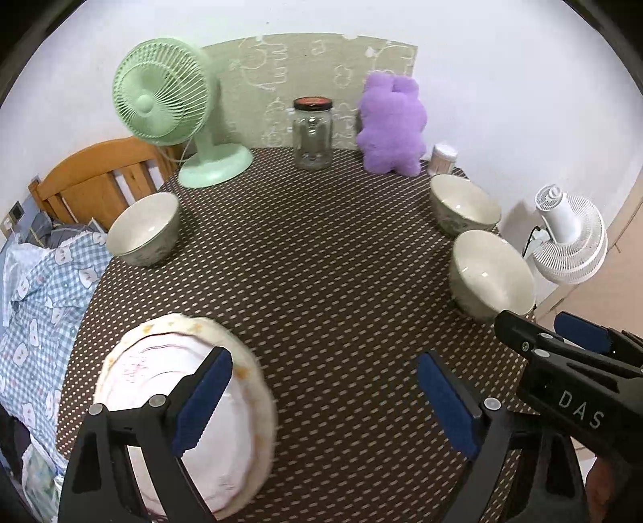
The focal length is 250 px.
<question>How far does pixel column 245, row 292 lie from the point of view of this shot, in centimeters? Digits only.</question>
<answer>28.9</answer>
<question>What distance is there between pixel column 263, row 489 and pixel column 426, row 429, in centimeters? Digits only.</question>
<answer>17.1</answer>
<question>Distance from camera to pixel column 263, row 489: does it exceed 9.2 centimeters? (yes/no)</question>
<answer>yes</answer>
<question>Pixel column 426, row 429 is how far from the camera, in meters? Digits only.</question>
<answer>0.202</answer>
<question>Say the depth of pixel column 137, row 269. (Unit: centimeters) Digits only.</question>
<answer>30.5</answer>
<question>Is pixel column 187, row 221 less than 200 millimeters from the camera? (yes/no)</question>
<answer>no</answer>
